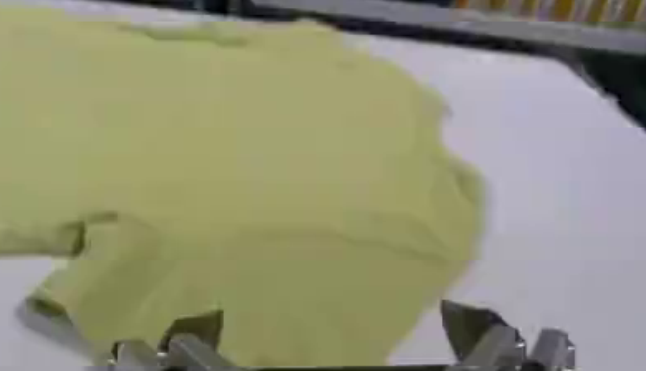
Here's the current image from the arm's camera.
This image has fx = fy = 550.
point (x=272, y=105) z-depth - 47 cm
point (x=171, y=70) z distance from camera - 51 cm
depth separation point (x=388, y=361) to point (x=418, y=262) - 7 cm
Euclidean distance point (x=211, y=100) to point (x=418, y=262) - 24 cm
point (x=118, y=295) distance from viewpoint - 25 cm
